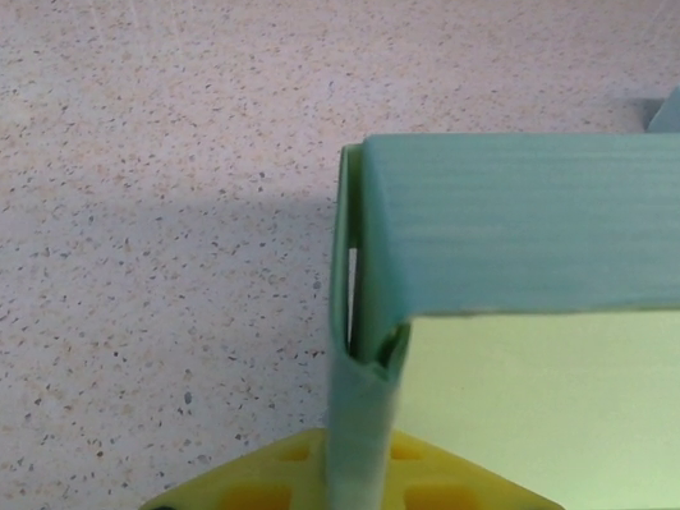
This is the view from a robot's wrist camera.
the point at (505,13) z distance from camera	448 millimeters
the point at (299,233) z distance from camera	283 millimeters
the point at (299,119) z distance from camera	338 millimeters
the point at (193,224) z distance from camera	279 millimeters
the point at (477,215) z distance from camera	69 millimeters
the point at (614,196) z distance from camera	74 millimeters
